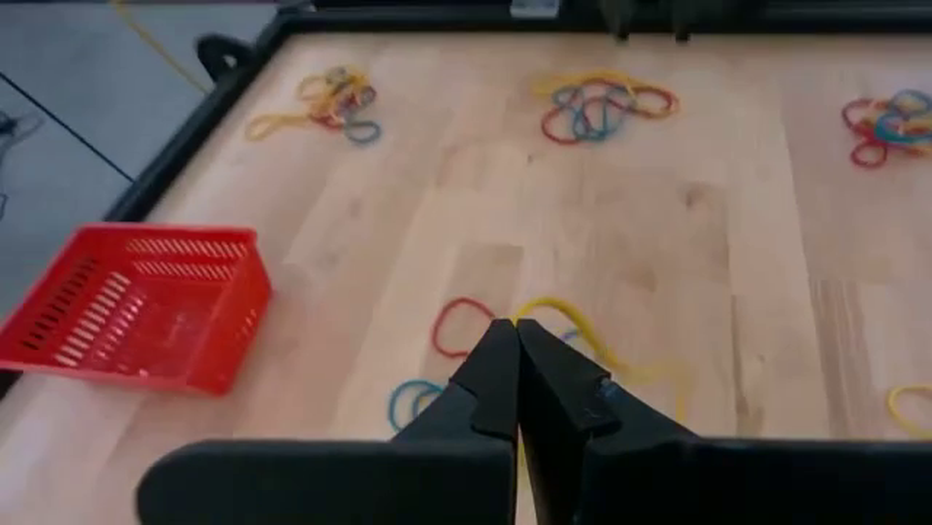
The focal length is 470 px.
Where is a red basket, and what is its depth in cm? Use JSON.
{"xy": [140, 312], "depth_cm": 36.3}
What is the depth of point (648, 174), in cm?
37.4
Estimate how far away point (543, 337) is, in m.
0.093
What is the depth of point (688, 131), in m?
0.393
